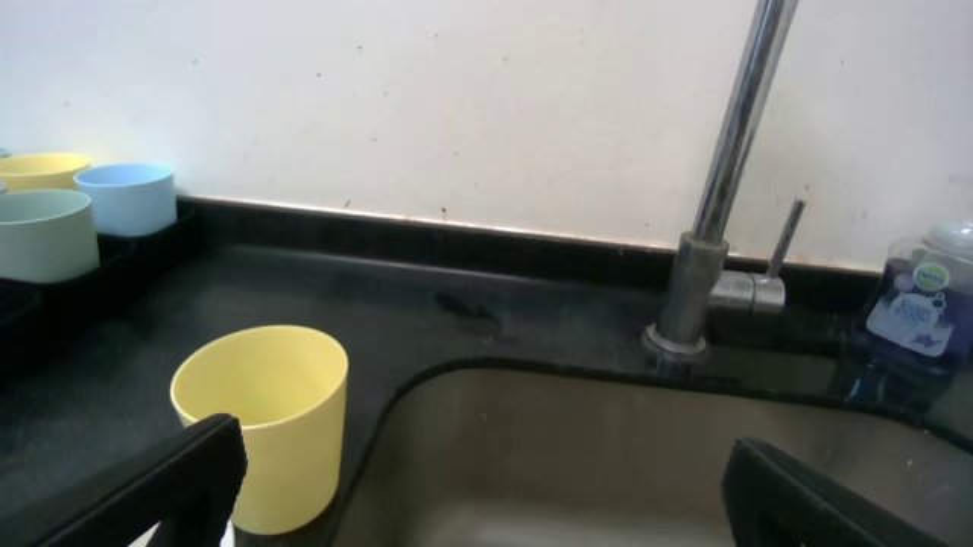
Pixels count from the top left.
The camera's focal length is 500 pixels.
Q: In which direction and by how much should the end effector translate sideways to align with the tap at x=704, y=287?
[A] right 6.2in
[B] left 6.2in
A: [A]
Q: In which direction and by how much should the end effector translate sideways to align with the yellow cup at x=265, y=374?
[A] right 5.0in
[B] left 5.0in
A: [B]
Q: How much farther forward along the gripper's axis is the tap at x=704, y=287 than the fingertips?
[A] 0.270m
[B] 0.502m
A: [A]
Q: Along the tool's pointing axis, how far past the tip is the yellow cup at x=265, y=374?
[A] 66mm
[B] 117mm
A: [B]
